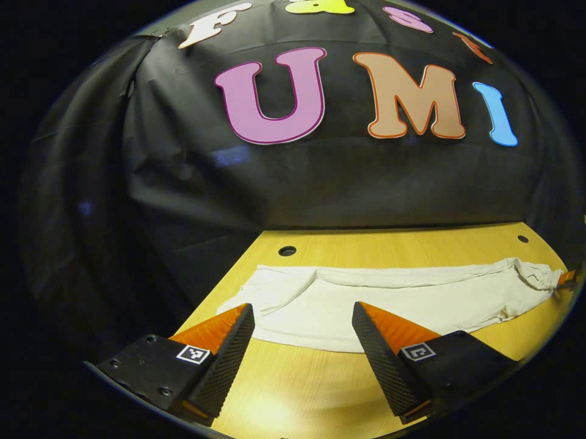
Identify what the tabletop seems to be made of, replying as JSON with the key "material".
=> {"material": "wood"}
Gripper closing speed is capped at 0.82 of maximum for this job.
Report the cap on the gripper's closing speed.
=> 0.82 of maximum
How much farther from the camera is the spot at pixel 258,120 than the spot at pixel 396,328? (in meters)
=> 0.363
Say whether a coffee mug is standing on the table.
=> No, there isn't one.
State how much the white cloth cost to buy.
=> I can't tell the price of the white cloth from a photo.
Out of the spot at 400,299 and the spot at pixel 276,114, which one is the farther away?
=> spot at pixel 276,114
